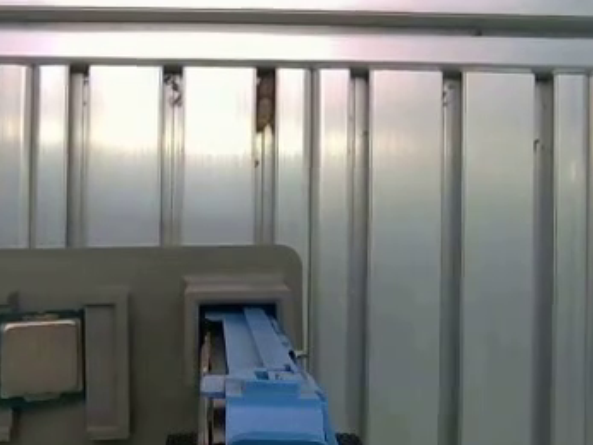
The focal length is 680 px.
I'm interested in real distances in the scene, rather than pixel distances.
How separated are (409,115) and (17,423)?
20.9 centimetres

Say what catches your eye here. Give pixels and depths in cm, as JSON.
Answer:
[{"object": "small square silver chip", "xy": [40, 358], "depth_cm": 26.2}]

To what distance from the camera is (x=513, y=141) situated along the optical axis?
1.000ft

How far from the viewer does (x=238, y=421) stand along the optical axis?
0.126m

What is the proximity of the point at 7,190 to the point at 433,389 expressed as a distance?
0.201 m

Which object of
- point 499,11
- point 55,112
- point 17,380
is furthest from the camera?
point 499,11

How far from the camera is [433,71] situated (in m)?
0.301

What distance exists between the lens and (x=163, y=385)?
0.275m

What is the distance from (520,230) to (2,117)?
0.749ft

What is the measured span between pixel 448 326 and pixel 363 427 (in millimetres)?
57

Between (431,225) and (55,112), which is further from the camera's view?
(431,225)

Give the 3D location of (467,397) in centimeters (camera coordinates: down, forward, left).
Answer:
(7.5, 30.3, -7.2)

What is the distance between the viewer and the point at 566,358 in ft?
1.011

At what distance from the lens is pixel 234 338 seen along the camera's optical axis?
0.652 ft

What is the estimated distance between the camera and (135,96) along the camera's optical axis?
28.4 cm

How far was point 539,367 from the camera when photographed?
1.008 feet

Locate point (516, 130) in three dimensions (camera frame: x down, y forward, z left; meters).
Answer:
(-0.040, 0.305, -0.095)

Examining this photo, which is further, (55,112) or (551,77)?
(551,77)
